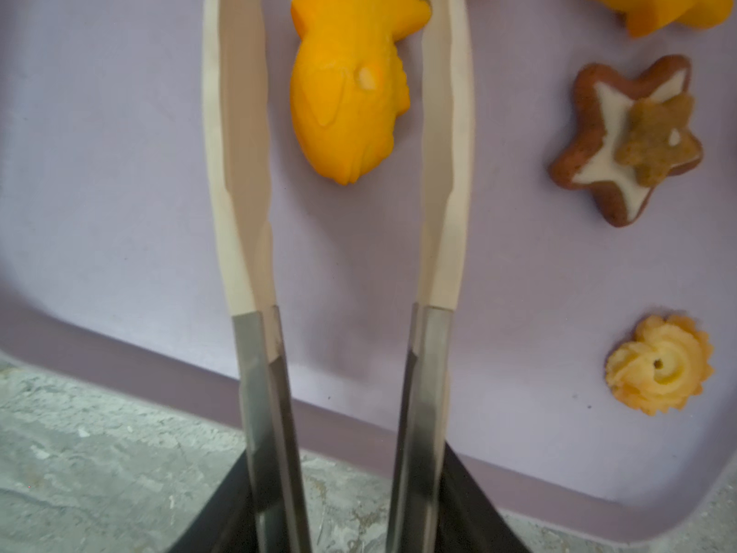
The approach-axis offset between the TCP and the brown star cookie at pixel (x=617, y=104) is 48 millimeters.
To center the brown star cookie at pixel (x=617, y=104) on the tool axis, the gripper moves 79 millimeters right and 89 millimeters up.
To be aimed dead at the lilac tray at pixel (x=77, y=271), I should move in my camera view up.
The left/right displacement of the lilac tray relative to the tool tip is 99 millimeters left.
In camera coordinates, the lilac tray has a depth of 107 millimeters.
